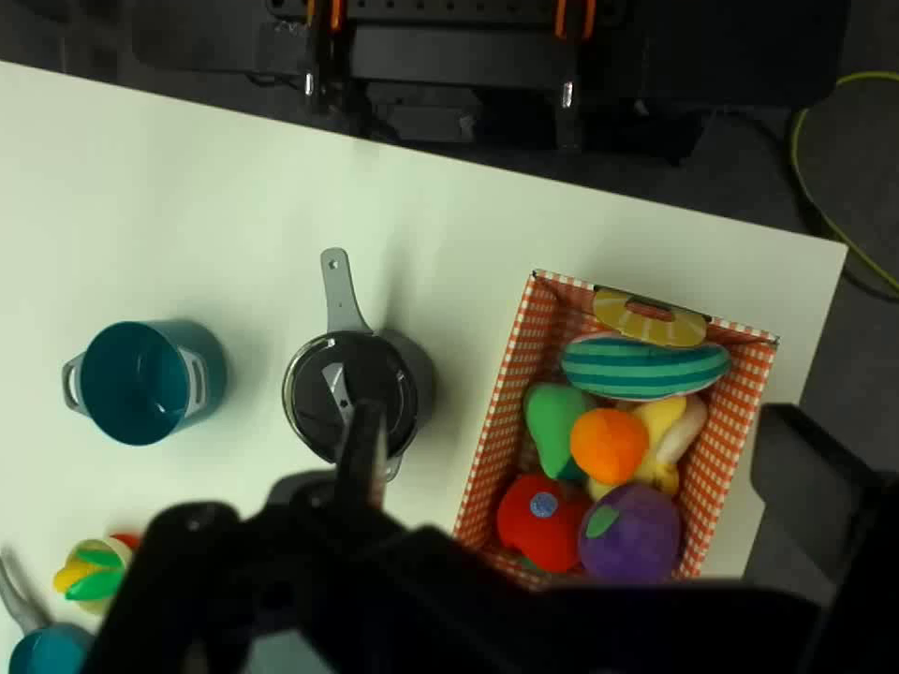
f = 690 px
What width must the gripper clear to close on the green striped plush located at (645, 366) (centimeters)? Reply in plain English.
The span of the green striped plush located at (645, 366) from edge to edge is 4.1 centimeters.
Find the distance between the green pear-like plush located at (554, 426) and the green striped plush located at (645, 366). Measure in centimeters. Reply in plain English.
Straight-line distance, the green pear-like plush located at (554, 426) to the green striped plush located at (645, 366): 10.0 centimeters.
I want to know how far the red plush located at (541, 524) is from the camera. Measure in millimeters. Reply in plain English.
Along the camera's viewing axis, the red plush located at (541, 524) is 552 millimeters out.
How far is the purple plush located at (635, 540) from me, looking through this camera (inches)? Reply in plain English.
From the lens, the purple plush located at (635, 540) is about 19.3 inches away.
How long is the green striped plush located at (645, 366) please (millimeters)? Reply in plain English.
The longest side of the green striped plush located at (645, 366) is approximately 122 millimeters.
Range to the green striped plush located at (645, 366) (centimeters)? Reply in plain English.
The green striped plush located at (645, 366) sits 47.9 centimeters from the camera.
